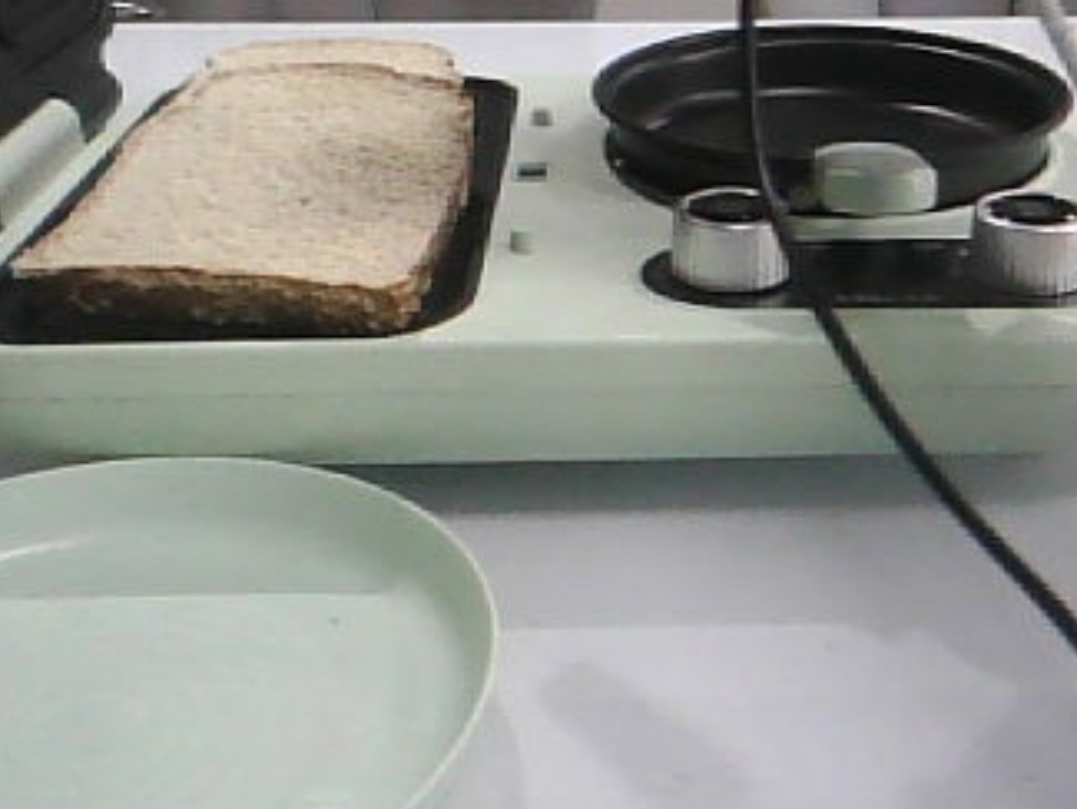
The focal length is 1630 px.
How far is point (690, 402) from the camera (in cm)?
42.9
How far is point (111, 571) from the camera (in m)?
0.423
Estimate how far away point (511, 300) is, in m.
0.448
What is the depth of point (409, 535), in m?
0.411
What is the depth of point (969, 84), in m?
0.613
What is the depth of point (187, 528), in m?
0.434
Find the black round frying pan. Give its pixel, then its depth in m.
(767, 101), 0.640 m
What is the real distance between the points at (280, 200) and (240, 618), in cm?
12.9
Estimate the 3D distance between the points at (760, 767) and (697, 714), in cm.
2.3
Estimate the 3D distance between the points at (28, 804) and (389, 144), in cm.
23.0
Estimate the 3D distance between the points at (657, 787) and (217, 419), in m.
0.156
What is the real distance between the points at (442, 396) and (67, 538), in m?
0.106
